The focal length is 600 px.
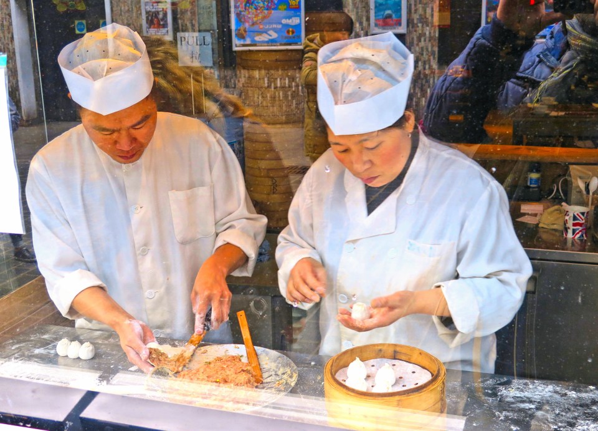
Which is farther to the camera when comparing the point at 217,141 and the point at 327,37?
the point at 217,141

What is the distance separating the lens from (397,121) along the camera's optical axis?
4.59 feet

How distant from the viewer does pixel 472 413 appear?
1356 millimetres

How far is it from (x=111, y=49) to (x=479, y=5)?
91 cm

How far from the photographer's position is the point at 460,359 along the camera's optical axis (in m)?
1.56

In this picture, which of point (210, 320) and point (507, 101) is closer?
point (507, 101)

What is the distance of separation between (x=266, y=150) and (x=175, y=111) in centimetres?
28

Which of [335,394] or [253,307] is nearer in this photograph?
[335,394]

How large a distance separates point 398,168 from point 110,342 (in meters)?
0.97

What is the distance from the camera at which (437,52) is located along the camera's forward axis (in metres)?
1.34

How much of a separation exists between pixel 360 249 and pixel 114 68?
78 centimetres

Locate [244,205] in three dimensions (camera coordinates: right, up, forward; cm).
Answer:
(-16, 3, 171)

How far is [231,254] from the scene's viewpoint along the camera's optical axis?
1.74 meters

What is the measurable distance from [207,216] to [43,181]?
0.48 metres

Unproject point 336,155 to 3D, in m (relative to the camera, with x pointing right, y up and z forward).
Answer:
(0.09, 0.15, 1.49)

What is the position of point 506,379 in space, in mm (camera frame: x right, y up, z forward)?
(523, -413, 1515)

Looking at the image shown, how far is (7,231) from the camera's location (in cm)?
187

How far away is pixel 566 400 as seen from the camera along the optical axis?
55.4 inches

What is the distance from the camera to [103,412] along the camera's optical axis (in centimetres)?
154

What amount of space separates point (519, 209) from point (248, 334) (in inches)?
31.6

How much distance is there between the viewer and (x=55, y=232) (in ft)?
5.64
